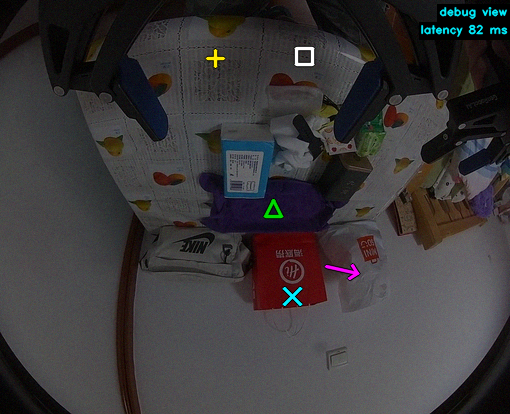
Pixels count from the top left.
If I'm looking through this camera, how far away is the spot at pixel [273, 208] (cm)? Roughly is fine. Approx. 57 cm.
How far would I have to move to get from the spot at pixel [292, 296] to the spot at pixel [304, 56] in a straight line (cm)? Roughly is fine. Approx. 62 cm.
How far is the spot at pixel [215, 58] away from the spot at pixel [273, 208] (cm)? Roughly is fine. Approx. 43 cm.
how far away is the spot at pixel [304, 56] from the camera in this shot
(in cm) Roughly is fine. Approx. 24 cm.
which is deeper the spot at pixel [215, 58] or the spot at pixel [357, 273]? The spot at pixel [357, 273].
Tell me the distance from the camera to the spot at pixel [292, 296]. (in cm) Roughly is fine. Approx. 56 cm.
